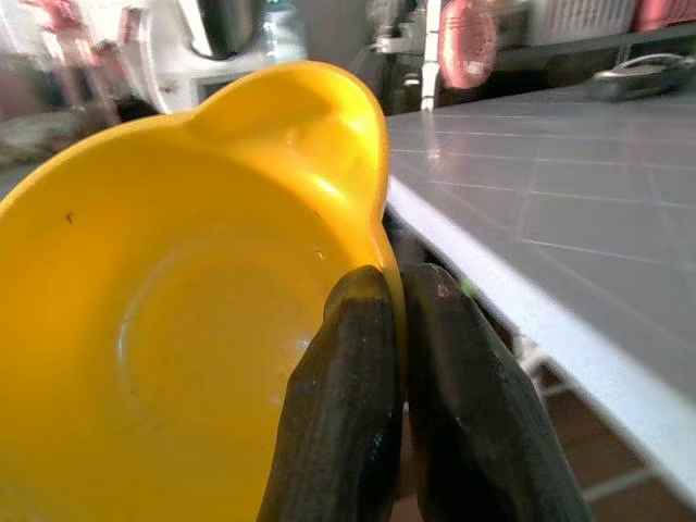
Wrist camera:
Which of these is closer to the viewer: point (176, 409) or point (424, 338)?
point (424, 338)

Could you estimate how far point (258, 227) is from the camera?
0.137 m

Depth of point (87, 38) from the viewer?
0.869 m

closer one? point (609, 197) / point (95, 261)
point (95, 261)

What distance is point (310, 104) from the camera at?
0.117 m

